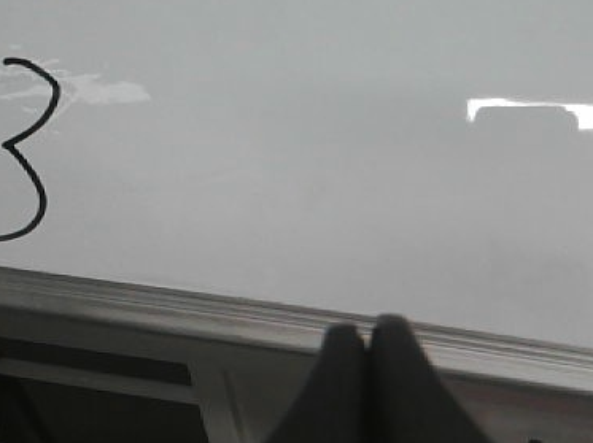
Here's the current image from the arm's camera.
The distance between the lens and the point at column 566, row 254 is 11.9 inches.
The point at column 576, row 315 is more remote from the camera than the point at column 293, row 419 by 8.5 inches.
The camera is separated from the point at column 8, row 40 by 14.4 inches.
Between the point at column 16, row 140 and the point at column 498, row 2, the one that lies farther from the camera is the point at column 16, row 140.
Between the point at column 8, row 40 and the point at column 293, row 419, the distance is 12.7 inches.
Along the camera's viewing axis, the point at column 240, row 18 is 13.0 inches out.
